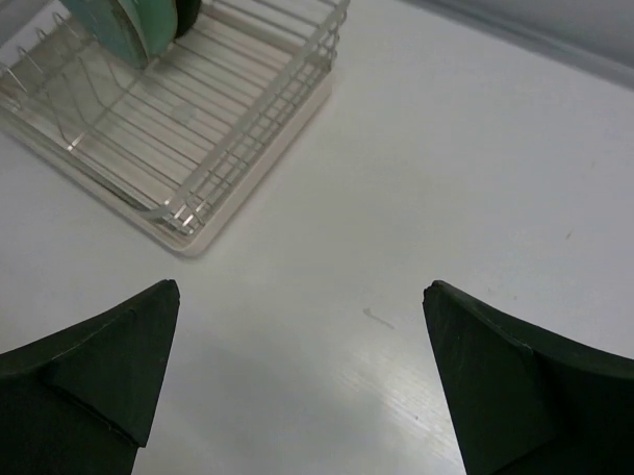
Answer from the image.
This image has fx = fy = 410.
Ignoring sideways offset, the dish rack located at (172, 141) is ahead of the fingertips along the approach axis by 331mm.
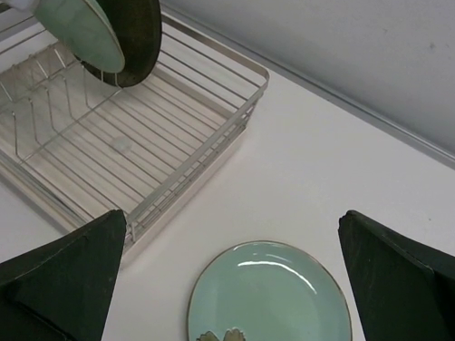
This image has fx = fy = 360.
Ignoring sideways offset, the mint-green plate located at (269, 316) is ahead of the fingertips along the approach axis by 64mm.
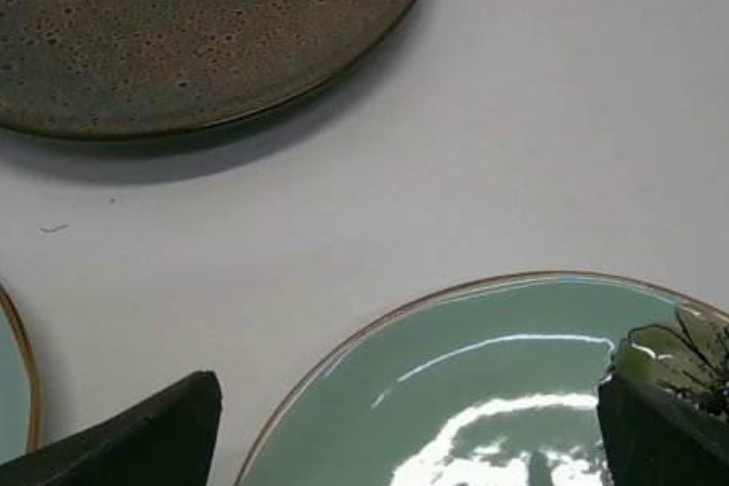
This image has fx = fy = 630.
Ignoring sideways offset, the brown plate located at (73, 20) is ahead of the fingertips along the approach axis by 183mm.
